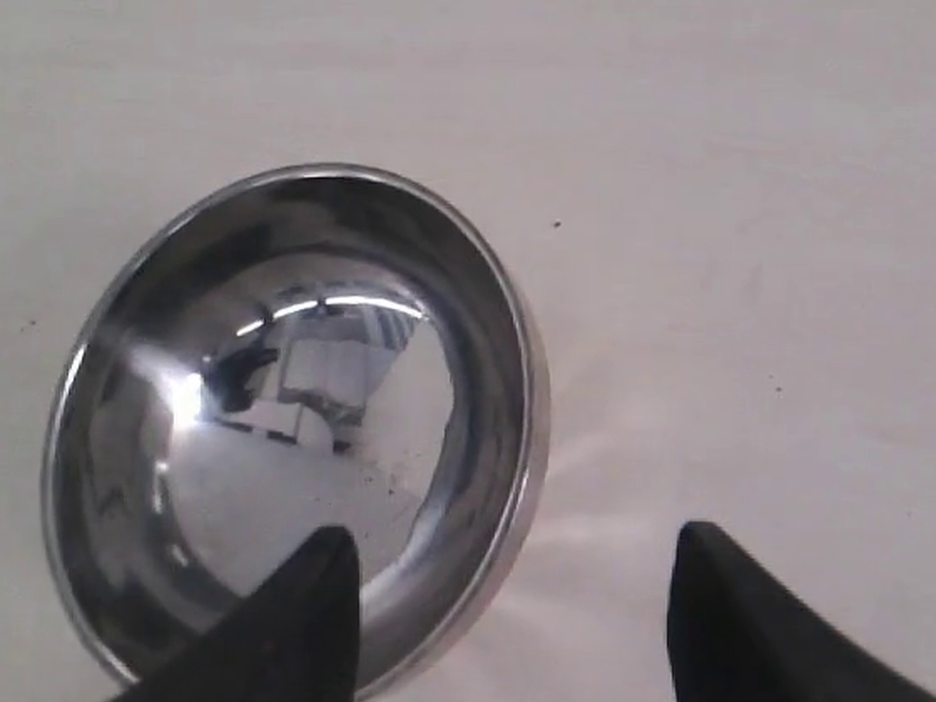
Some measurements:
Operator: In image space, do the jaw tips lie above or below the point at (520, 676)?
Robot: above
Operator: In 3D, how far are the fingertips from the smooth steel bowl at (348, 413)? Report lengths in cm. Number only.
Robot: 15.6
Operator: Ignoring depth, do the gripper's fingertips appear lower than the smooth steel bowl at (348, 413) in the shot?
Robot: yes
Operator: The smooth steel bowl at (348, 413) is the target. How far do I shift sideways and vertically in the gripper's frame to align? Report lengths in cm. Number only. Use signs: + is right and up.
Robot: [-5.2, -3.5]
